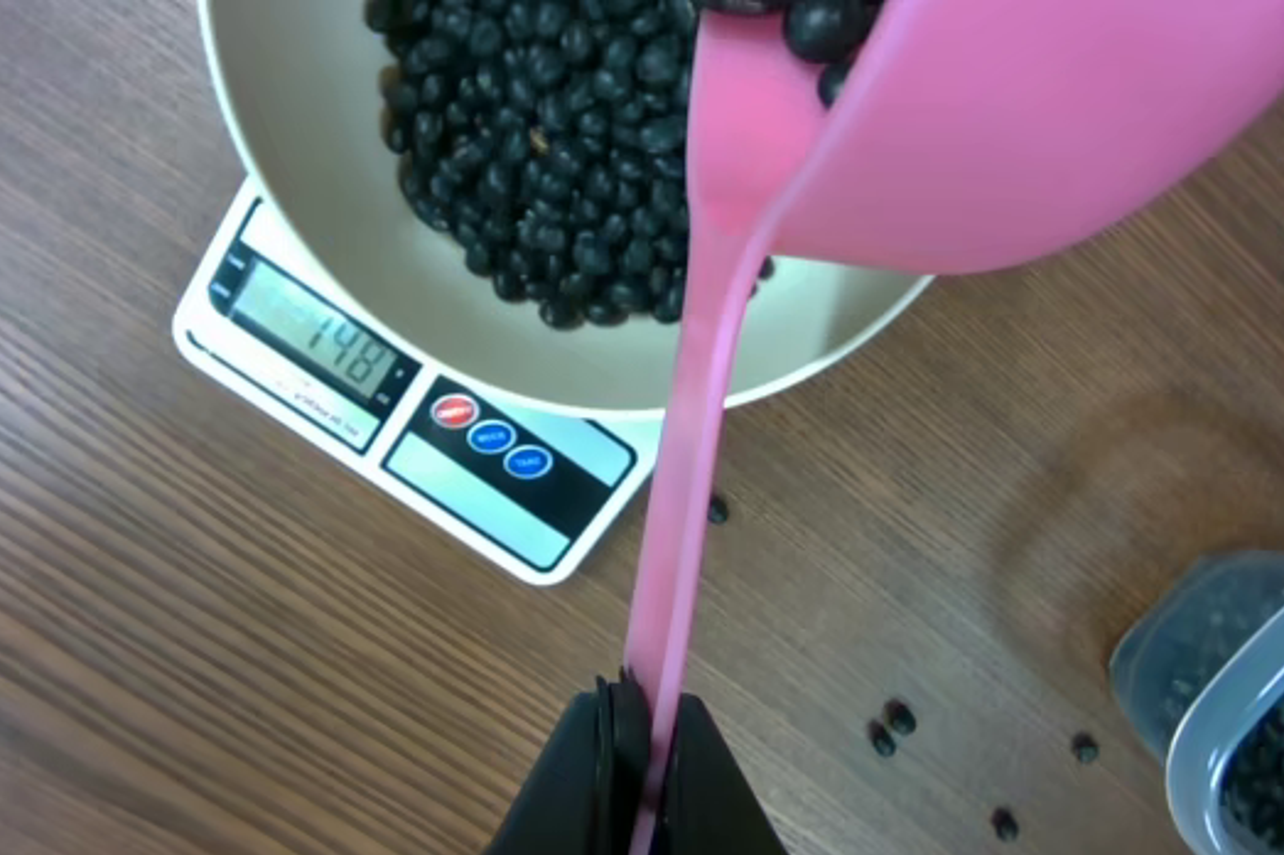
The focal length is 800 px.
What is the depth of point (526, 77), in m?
0.197
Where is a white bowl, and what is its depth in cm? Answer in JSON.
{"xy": [295, 52], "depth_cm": 17.8}
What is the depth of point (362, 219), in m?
0.189
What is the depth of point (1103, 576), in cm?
29.9
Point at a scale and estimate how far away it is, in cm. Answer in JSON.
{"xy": [514, 475], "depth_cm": 26.2}
